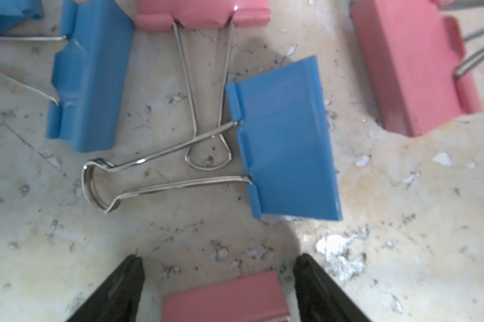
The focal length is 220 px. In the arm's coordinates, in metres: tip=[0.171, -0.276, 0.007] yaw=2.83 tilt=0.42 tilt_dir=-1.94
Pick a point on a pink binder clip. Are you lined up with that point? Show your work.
Pink binder clip: pixel (419, 68)
Spot straight below the gripper: (222, 264)
Gap right in the image ≈ 0.067 m
Gap up in the image ≈ 0.074 m
Image right, in the arm's axes = (cos(yaw), sin(yaw)) = (cos(2.83), sin(2.83)) = (-0.952, 0.307)
Image up, in the arm's axes = (-sin(yaw), cos(yaw)) = (-0.307, -0.952)
Move = gap right × image right + gap up × image up = 0.067 × (-0.952, 0.307) + 0.074 × (-0.307, -0.952) = (-0.087, -0.050) m
New position = tip + move = (0.171, -0.276) + (-0.087, -0.050) = (0.084, -0.326) m
Length of the move = √((-0.087)² + (-0.050)²) = 0.100 m
Lined up (within 0.02 m)? 0.100 ≥ 0.02, so no
